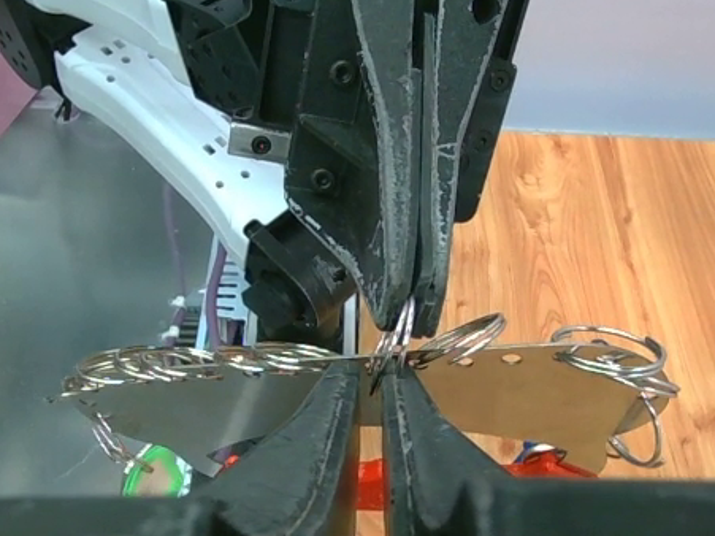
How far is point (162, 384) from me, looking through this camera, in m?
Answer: 0.167 m
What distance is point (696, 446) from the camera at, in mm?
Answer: 519 mm
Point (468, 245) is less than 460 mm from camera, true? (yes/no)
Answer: No
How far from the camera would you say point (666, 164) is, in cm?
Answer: 69.7 cm
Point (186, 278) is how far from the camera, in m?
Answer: 0.591 m
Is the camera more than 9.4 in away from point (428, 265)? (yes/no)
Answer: No
